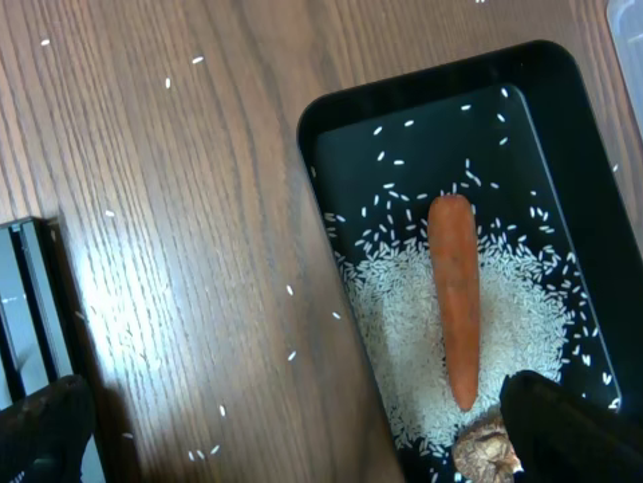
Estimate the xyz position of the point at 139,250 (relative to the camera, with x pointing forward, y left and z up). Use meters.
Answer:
(0.256, 0.109, -0.005)

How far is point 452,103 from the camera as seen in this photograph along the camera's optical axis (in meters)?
0.299

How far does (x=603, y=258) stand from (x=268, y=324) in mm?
224

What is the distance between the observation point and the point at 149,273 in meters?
0.256

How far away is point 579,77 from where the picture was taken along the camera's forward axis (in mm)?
273

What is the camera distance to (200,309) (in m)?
0.261

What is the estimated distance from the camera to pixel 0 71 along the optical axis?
0.806 ft

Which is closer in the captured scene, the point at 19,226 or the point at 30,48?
the point at 19,226

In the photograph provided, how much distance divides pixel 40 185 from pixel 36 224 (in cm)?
3.0

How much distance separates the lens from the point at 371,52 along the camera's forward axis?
0.959 feet

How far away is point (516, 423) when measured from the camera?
0.093 m

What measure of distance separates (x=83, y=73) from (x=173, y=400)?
0.672ft

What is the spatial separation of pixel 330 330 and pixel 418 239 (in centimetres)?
8.2

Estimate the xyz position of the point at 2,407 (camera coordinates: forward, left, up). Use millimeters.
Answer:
(220, 170, -88)

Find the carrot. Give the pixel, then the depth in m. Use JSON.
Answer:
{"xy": [454, 315], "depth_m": 0.272}

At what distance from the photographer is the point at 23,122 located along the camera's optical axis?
247 mm

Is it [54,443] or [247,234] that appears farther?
[247,234]

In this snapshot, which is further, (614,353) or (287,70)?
(614,353)
